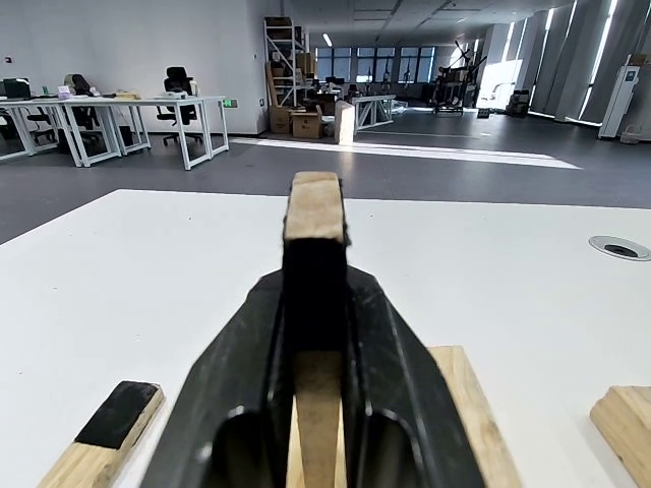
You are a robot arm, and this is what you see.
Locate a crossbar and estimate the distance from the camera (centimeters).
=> (313, 208), 7.1 cm
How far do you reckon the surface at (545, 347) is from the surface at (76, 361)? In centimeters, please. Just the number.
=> 30.3
